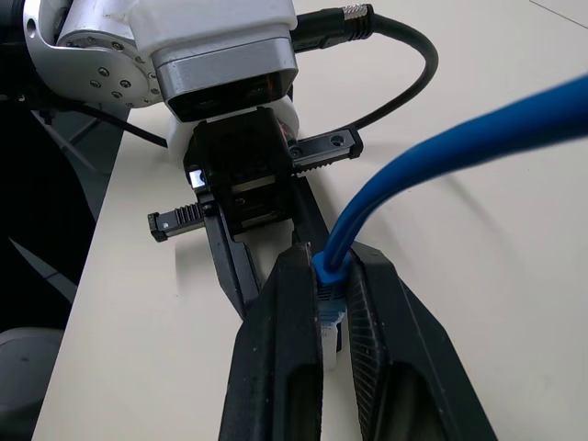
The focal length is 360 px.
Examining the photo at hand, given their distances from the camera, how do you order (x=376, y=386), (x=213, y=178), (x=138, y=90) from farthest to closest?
(x=138, y=90), (x=213, y=178), (x=376, y=386)

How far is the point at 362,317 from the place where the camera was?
0.070m

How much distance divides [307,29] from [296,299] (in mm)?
88

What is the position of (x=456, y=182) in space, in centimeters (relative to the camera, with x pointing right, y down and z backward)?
(10.1, -2.3, -21.9)

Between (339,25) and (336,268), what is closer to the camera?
(336,268)

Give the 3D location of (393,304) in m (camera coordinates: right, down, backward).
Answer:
(0.019, 0.016, -0.067)

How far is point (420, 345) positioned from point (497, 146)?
0.035 m

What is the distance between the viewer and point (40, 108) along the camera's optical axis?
202 mm

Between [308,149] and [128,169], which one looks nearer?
[308,149]

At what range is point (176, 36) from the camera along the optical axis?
0.089 m

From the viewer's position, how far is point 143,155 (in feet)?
0.855

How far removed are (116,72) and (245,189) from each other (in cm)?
9.7

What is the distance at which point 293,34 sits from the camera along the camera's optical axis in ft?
0.370

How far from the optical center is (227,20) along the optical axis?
9.2 cm

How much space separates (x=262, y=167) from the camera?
5.46 inches

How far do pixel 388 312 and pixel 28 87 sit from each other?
8.42 inches

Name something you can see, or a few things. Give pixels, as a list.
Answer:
- blue cable (440, 147)

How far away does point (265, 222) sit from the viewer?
0.167 m
